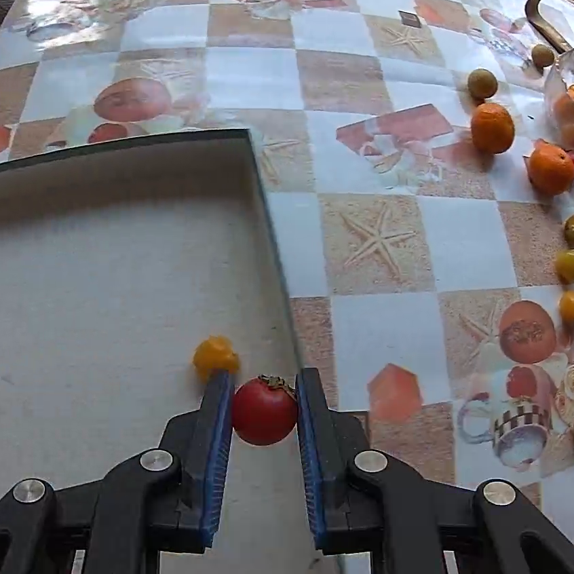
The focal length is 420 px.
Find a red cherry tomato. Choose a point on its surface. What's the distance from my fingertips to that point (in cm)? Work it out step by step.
Where the fingertips would meet: pixel (264, 382), depth ≈ 13.1 cm
Red cherry tomato: pixel (264, 410), depth ≈ 11.7 cm
Forward = object depth - fingertip depth = 11.7 - 13.1 = -1.4 cm
Right of the fingertips ≈ 0.0 cm
Down from the fingertips ≈ 0.5 cm
Total distance = √(forward² + right² + down²) = √((-1.4)² + 0.0² + 0.5²) = 1.5 cm
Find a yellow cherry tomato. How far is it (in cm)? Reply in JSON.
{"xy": [216, 357], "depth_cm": 18.5}
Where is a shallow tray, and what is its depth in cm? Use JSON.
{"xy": [58, 284], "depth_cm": 20.5}
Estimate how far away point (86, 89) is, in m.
0.254
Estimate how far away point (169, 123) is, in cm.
24.9
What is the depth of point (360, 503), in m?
0.071
